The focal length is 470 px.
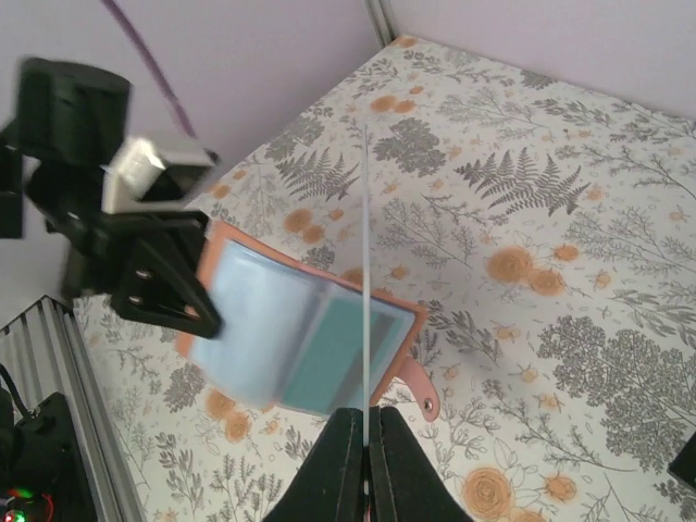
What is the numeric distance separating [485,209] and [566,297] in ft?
0.469

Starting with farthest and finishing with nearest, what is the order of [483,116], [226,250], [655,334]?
[483,116] → [655,334] → [226,250]

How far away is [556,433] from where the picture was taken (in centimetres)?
37.2

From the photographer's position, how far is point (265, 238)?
63.9 cm

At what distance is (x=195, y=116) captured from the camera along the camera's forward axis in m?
0.737

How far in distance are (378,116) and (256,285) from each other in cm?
49.3

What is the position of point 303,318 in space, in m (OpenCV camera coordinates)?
(-0.027, 0.035, 0.286)

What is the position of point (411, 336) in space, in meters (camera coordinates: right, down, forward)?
(0.043, 0.051, 0.312)

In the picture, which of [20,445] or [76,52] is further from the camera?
[76,52]

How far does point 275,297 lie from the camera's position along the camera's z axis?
0.920ft

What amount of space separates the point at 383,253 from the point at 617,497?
32.3cm

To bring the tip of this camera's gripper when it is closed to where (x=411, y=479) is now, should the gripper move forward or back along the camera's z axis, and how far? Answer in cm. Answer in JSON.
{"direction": "back", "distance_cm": 3.3}

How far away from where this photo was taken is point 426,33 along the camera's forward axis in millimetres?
778

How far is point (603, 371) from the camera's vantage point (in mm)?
385

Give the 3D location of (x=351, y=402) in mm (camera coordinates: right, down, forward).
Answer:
(3, 98, 322)

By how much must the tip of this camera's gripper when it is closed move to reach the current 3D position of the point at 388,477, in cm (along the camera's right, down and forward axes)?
(0.1, -0.4, -3.0)

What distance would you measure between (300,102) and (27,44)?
396mm

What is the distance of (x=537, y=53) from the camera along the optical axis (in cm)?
61.6

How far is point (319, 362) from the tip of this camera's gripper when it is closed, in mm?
212

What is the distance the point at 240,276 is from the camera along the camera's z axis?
0.286m

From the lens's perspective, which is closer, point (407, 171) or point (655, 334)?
point (655, 334)

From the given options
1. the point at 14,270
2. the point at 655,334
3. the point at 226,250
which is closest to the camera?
the point at 226,250

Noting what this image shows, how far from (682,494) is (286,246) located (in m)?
0.473

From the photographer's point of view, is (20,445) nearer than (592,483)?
No

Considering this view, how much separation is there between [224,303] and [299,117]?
1.824 feet

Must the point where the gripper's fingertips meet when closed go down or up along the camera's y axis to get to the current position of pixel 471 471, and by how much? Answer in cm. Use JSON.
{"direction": "down", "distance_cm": 13.9}

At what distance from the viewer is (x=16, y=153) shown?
33.0 centimetres
